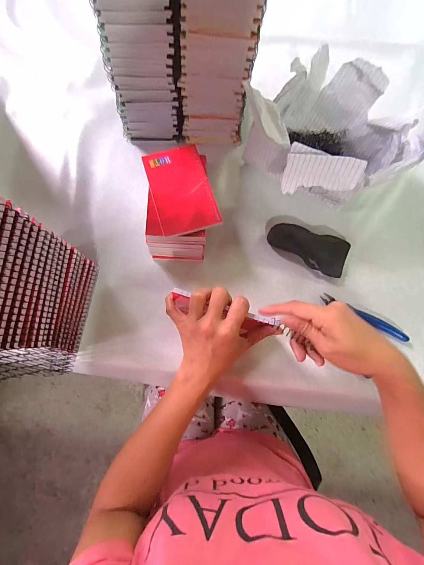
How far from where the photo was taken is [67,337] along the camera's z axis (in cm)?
32.5

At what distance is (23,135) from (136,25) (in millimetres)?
276

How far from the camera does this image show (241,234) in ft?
1.403

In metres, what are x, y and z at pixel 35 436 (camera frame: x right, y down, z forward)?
(-0.719, 0.623, 0.961)

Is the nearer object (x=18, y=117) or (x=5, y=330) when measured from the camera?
(x=5, y=330)

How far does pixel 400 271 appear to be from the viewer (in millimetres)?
429

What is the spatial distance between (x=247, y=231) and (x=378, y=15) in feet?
1.837

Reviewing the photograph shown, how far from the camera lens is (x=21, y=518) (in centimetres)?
88.0

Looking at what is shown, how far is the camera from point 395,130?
1.308 feet

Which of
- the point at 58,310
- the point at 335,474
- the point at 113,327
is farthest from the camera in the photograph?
the point at 335,474

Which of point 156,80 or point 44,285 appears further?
point 156,80

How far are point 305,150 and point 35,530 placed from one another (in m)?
1.457

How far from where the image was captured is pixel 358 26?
0.607m

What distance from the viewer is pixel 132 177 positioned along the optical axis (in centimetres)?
44.9

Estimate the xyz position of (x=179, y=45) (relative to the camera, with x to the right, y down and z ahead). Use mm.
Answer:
(-42, -283, 337)

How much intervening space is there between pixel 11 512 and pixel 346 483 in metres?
1.282

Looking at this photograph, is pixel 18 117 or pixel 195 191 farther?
pixel 18 117

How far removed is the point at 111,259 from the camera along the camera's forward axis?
1.327 feet

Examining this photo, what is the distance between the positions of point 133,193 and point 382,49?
1.875 ft

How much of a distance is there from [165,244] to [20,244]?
0.171 metres

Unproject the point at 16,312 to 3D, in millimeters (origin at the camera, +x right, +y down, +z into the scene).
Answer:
(-183, 28, 229)

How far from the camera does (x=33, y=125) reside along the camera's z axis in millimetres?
465

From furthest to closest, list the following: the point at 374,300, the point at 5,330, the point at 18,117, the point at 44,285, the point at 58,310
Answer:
the point at 18,117 > the point at 374,300 > the point at 58,310 > the point at 44,285 > the point at 5,330
